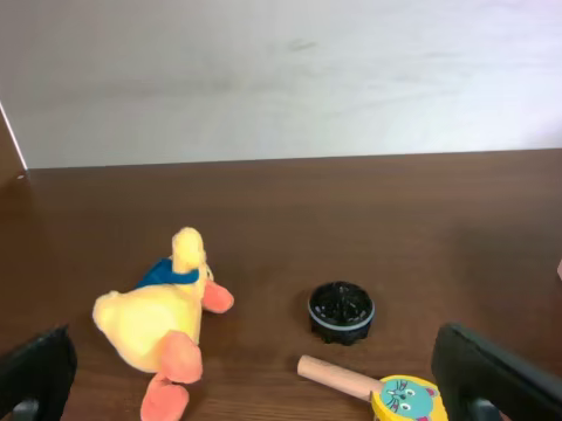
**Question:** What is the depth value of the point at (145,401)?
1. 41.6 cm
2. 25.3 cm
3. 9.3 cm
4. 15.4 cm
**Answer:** 2

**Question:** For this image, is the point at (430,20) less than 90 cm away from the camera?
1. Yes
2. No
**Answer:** 1

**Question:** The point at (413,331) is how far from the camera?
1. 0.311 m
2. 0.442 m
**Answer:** 1

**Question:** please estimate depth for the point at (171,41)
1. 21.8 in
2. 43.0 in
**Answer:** 1

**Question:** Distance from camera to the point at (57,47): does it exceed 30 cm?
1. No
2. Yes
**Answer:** 2

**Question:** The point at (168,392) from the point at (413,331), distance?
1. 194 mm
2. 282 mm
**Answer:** 1

